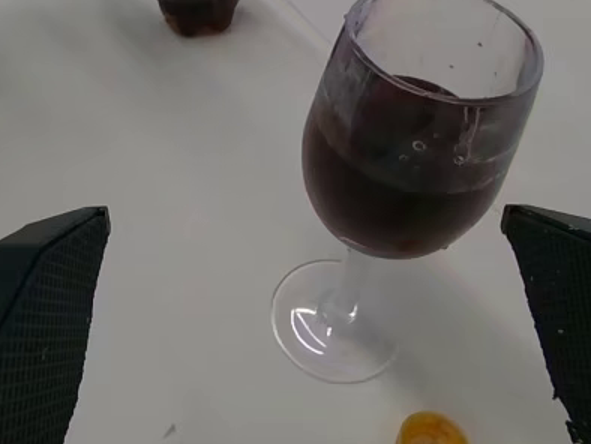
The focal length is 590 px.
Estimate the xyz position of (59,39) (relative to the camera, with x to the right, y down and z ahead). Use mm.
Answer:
(-171, -132, 406)

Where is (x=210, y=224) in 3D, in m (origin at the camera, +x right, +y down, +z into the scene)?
(-0.048, 0.001, 0.332)

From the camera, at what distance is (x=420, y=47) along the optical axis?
19.3 centimetres

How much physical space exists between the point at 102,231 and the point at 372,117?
0.095m

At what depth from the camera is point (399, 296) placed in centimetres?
32.2

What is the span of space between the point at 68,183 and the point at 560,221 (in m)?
0.299

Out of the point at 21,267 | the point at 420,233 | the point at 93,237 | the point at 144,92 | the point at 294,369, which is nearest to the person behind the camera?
the point at 21,267

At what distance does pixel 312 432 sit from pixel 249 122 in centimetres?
19.6

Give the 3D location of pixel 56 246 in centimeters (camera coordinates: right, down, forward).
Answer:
(-3.2, 0.3, 7.7)

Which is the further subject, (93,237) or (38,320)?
(93,237)

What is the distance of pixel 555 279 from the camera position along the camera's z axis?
9.2 centimetres

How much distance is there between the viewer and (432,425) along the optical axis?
10.57 inches

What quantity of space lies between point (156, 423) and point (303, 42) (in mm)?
293

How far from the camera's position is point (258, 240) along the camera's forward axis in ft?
1.083

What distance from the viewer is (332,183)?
0.192 meters

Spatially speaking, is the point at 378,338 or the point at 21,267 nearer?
the point at 21,267

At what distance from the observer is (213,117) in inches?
15.03

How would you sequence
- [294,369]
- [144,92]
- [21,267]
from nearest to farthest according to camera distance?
[21,267], [294,369], [144,92]

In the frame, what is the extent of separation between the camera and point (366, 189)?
184mm

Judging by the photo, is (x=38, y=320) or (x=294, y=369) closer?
(x=38, y=320)

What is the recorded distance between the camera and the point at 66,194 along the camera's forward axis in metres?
0.330

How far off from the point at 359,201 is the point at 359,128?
0.025m

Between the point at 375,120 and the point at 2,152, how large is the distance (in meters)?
0.264
